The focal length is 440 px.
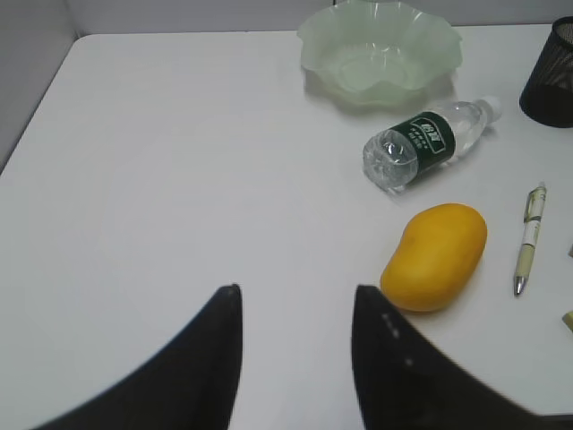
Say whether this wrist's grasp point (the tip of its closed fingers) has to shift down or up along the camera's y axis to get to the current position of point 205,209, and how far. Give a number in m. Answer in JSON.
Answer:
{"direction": "up", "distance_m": 0.025}

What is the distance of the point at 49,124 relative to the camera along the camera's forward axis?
53.4 centimetres

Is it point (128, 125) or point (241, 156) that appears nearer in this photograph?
point (241, 156)

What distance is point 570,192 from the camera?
1.505ft

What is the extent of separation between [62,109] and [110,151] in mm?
111

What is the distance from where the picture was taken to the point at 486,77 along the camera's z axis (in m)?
0.599

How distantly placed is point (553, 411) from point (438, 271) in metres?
0.124

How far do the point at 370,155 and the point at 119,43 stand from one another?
437mm

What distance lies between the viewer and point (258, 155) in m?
0.497

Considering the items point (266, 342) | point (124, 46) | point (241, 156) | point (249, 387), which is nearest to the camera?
point (249, 387)

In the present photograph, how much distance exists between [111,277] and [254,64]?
36.3cm

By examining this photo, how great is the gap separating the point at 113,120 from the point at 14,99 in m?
0.108

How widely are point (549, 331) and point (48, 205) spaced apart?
471 mm

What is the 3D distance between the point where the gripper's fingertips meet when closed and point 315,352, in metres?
0.242

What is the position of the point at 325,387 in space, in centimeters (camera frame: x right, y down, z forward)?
(2.9, 14.0, 32.8)

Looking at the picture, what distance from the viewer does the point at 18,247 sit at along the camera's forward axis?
16.31 inches

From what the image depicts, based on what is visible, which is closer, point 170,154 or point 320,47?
point 170,154

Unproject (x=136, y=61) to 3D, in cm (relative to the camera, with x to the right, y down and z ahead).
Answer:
(-21.3, -19.5, 62.8)

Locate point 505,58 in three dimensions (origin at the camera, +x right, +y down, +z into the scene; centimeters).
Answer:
(31.0, -19.9, 63.1)

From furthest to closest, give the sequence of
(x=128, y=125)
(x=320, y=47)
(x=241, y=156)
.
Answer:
1. (x=320, y=47)
2. (x=128, y=125)
3. (x=241, y=156)

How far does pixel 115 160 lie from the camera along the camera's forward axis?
49.2 cm

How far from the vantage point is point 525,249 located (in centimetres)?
39.8

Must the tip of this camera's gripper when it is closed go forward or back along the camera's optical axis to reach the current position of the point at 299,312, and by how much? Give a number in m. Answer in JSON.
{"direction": "forward", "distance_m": 0.249}

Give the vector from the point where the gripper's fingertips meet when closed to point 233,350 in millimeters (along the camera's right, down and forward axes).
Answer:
(-15, 1, -15)

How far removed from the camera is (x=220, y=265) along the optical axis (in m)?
0.400

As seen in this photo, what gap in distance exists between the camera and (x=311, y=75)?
23.80 inches

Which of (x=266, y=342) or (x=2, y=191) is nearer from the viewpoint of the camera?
(x=266, y=342)
